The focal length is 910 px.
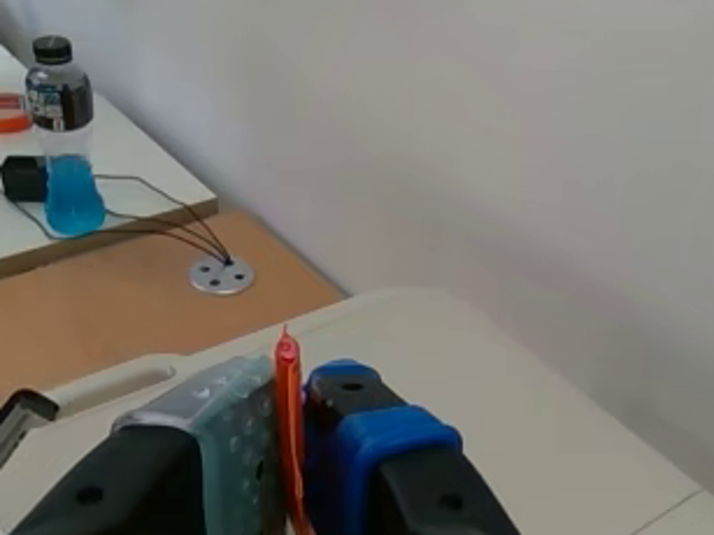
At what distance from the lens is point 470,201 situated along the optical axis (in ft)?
2.786

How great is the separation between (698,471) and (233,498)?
68.6 cm

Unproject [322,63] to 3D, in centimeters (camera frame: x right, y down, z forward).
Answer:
(-3.6, -20.8, 97.4)

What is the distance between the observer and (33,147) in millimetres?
1274

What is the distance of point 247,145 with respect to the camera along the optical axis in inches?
45.27

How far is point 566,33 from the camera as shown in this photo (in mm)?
707

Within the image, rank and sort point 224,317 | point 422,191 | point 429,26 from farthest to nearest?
point 224,317 → point 422,191 → point 429,26

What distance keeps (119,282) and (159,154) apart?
284 millimetres

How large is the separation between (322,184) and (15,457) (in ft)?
1.886

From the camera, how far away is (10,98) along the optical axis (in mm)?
1375

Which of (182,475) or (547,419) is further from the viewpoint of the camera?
(547,419)

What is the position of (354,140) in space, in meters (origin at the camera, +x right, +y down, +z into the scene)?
(-0.002, -0.129, 0.967)

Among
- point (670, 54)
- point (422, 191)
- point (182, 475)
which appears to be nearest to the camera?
point (182, 475)

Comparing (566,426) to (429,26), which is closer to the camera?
(566,426)

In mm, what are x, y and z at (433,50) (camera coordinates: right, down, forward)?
(68, -190, 829)

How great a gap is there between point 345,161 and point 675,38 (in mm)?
426

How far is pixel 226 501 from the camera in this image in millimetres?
108

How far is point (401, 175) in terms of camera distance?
92.1cm

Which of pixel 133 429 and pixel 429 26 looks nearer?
pixel 133 429

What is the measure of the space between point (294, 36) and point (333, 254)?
0.241 m

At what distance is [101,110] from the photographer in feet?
4.580

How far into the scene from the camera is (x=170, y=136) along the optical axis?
1.319 m
